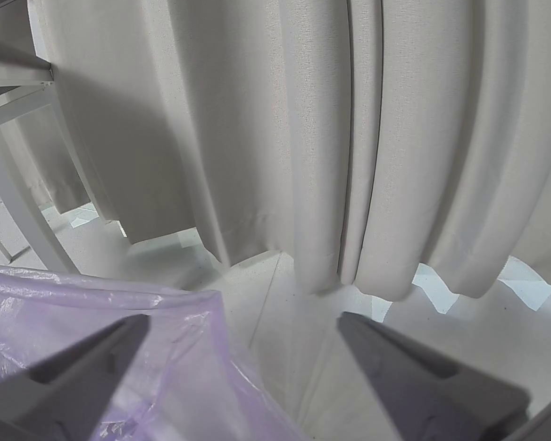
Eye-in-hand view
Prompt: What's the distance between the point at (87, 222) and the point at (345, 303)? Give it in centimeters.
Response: 71.5 cm.

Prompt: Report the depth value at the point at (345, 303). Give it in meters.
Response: 0.383 m.

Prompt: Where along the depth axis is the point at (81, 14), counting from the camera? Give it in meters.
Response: 0.209 m.

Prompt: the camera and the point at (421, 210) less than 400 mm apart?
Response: Yes.

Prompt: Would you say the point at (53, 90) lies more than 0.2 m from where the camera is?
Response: Yes.

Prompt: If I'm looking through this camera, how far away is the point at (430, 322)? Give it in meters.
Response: 0.336 m.

